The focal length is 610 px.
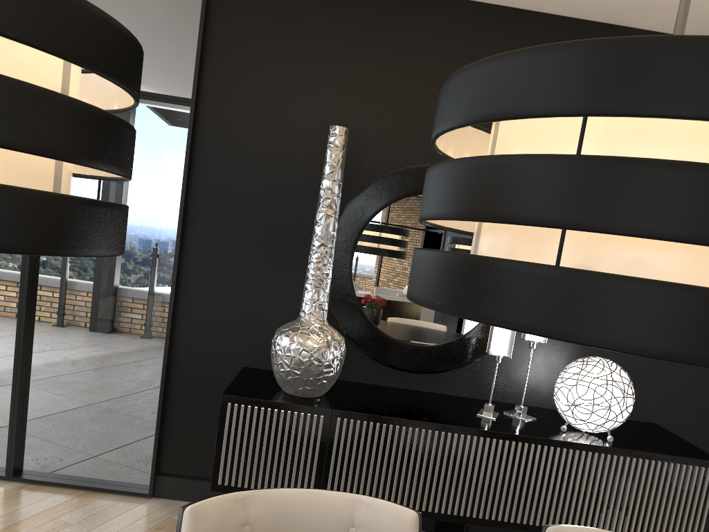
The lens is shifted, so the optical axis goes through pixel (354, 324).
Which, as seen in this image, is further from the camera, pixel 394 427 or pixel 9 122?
pixel 394 427

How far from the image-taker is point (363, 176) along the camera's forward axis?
3.09 meters

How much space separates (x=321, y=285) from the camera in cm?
273

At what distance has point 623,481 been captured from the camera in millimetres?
2700

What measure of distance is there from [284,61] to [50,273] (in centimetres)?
159

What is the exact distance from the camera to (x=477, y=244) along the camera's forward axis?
738 mm

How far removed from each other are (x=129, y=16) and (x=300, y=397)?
2013mm

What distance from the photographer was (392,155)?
121 inches

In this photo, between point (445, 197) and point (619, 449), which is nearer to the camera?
point (445, 197)

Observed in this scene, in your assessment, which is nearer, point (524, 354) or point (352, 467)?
point (352, 467)

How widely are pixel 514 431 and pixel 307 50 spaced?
2.07m

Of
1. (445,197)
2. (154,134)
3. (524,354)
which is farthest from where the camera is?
(524,354)

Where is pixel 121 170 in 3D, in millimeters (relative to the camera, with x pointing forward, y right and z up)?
(731, -279, 184)

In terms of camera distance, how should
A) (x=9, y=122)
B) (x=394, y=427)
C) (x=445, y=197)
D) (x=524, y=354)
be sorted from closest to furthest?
(x=9, y=122) < (x=445, y=197) < (x=394, y=427) < (x=524, y=354)

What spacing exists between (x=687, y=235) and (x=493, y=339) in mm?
2405

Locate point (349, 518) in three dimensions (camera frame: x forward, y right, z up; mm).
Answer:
(1639, -14, -520)

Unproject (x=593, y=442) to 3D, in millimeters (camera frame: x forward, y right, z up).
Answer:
(2728, 1065, -525)

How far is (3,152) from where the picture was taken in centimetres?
64

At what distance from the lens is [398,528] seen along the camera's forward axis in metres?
1.61

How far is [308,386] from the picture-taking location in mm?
2710

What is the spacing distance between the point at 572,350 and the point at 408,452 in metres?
1.16

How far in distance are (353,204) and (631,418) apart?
6.18ft

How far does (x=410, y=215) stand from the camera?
3.10m
